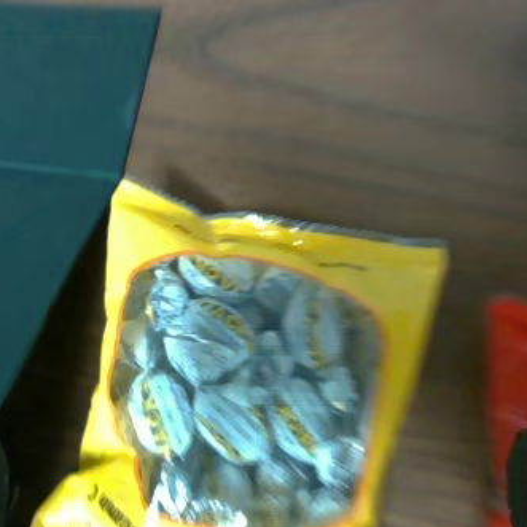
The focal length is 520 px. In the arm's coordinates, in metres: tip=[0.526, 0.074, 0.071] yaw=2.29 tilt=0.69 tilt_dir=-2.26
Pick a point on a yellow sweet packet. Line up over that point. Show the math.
Yellow sweet packet: pixel (269, 309)
Spot straight below the gripper: (273, 453)
Gap right in the picture ≈ -0.001 m
Gap up in the picture ≈ 0.042 m
Picture right, in the arm's axes = (cos(yaw), sin(yaw)) = (cos(2.29), sin(2.29)) = (-0.659, 0.752)
Picture up, in the arm's axes = (-sin(yaw), cos(yaw)) = (-0.752, -0.659)
Move = gap right * picture right + gap up * picture up = -0.001 * (-0.659, 0.752) + 0.042 * (-0.752, -0.659) = (-0.031, -0.028) m
New position = tip + move = (0.526, 0.074) + (-0.031, -0.028) = (0.495, 0.046) m
Length of the move = sqrt((-0.031)^2 + (-0.028)^2) = 0.042 m
Lined up to begin with (within 0.02 m)? 0.042 >= 0.02, so no
